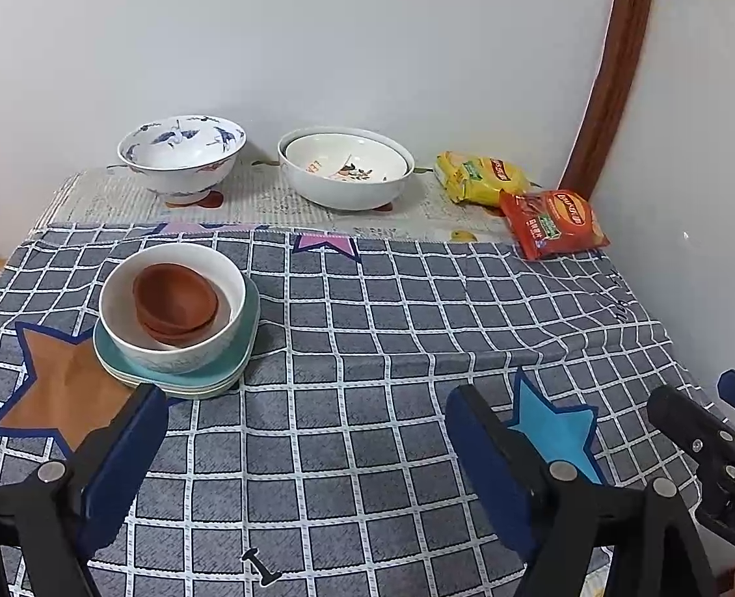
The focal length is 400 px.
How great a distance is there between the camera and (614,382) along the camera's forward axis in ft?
1.334

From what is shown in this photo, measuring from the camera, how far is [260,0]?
1.448 feet

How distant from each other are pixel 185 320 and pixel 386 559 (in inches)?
9.60

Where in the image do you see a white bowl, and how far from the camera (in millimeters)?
(119, 311), 276 millimeters

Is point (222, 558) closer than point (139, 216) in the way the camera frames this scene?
Yes

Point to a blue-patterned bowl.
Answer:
(182, 159)

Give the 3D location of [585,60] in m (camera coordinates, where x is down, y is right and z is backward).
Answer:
(-0.455, 0.455, -0.605)

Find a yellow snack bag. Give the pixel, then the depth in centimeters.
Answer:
(477, 175), 60.2 centimeters

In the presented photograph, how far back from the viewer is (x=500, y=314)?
0.458 m

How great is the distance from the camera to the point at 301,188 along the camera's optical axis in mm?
501

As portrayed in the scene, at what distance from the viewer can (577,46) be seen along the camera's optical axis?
0.582 metres

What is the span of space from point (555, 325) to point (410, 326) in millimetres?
193

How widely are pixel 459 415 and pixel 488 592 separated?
236mm

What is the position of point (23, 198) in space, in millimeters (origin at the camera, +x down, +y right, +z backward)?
(-182, -620, -514)

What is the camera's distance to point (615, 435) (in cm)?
35.4

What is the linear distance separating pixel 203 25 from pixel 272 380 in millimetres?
499

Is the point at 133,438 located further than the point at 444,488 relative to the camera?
No

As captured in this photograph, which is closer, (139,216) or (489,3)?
(139,216)

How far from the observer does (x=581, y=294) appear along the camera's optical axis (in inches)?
19.74

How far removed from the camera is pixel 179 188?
0.446 metres
